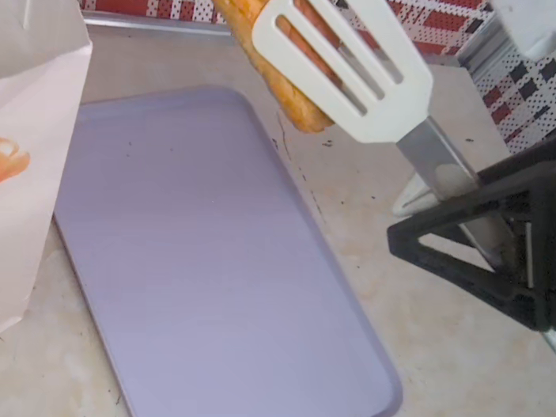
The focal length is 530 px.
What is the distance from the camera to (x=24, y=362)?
0.385 metres

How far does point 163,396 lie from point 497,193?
11.31 inches

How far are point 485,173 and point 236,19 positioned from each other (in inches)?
5.47

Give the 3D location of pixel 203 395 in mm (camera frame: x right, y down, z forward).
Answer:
(-63, 150, 446)

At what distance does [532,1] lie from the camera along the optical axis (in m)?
0.249

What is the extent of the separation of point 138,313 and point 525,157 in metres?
0.299

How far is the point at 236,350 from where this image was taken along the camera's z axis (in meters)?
0.485

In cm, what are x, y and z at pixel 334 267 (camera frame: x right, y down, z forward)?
(5.2, 6.0, 58.6)

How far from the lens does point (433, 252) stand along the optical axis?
0.299 m

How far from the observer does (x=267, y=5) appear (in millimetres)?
279

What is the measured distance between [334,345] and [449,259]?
0.873 ft

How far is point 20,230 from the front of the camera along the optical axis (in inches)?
11.28

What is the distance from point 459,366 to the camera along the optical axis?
61.1cm

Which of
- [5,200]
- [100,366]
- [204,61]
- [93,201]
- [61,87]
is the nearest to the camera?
[61,87]

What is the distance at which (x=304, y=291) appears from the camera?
1.826ft

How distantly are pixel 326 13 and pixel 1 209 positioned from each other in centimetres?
18.0

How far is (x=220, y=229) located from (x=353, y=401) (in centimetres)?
19.8

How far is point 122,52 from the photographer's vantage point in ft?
2.008

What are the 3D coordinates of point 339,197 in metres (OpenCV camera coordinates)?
(0.062, -0.008, 0.654)

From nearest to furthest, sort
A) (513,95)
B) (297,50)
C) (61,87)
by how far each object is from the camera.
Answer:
(61,87)
(297,50)
(513,95)

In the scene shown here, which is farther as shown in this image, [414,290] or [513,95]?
[513,95]

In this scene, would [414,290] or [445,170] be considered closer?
[445,170]

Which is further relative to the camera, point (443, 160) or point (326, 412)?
point (326, 412)
